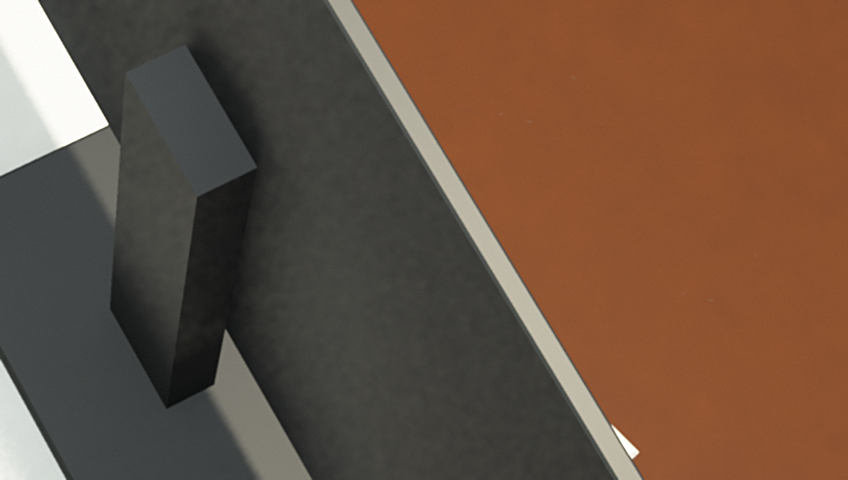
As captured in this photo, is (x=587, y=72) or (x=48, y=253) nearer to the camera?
(x=48, y=253)

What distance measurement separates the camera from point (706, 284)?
89.08 inches

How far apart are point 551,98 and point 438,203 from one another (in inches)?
60.08

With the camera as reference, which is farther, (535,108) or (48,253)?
(535,108)

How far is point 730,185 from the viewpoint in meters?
2.298

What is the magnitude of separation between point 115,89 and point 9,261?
0.446 ft

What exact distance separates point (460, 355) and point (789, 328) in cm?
145.4

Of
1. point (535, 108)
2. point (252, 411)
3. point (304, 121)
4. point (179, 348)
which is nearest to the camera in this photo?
point (304, 121)

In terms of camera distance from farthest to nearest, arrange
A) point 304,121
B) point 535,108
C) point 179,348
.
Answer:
point 535,108 > point 179,348 > point 304,121

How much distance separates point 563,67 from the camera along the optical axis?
231.6cm

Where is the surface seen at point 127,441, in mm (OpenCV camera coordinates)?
(-135, 92, 1190)

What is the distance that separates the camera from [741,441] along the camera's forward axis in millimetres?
2217

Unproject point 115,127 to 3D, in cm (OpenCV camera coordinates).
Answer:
(-13.6, -4.9, 115.1)

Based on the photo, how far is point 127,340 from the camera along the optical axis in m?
1.207

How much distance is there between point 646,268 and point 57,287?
3.641ft

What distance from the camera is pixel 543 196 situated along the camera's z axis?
2.271m

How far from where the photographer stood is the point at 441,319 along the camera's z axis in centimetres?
83.8

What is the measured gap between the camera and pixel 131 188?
1.044 metres

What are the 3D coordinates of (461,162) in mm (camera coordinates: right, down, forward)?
(33, -67, 2272)

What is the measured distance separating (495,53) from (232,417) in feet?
3.768

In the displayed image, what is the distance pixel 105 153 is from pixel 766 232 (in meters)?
1.143

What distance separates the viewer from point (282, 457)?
1197 mm

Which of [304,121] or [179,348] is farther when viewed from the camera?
[179,348]
